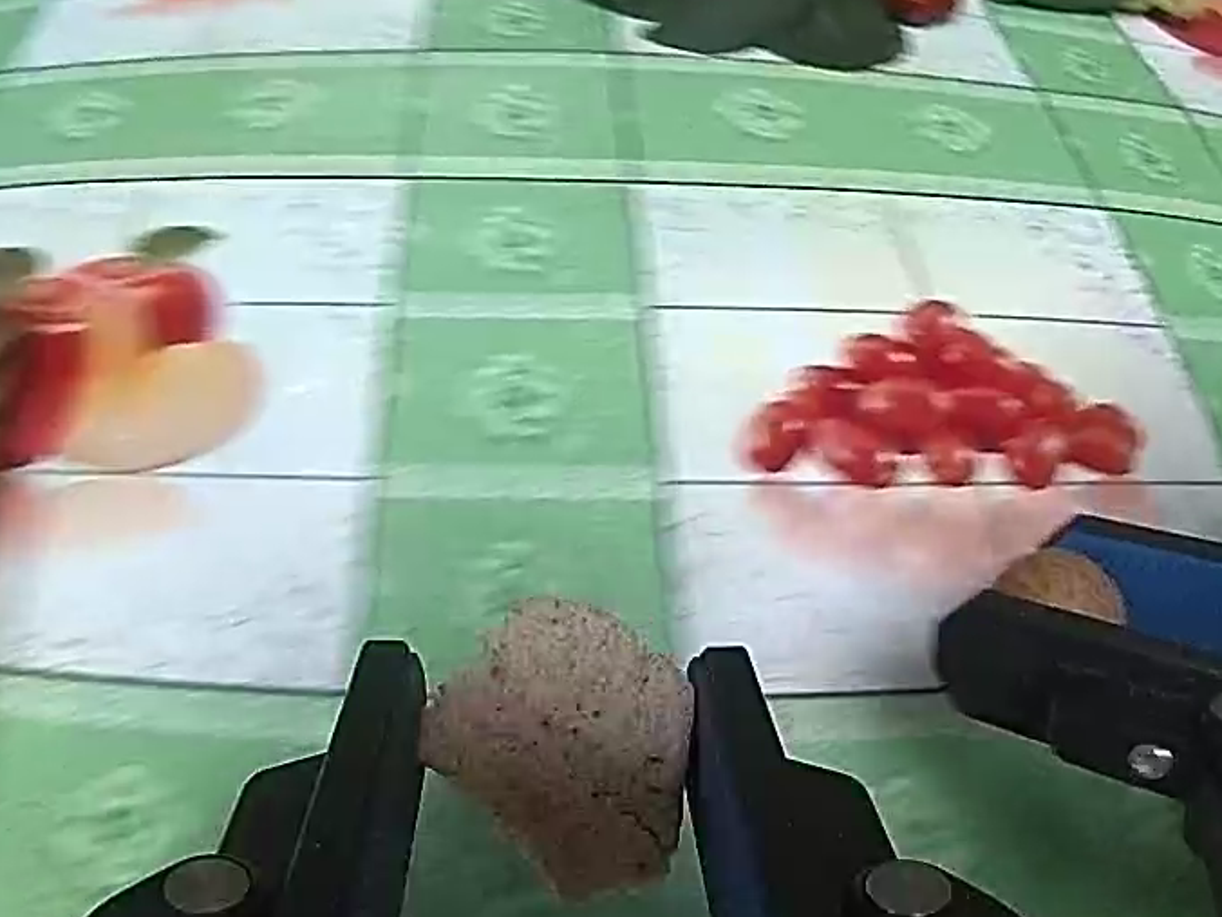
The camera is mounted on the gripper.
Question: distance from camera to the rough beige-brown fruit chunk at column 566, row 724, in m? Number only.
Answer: 0.114

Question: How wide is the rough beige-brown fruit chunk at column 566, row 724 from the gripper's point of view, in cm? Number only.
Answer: 3.0

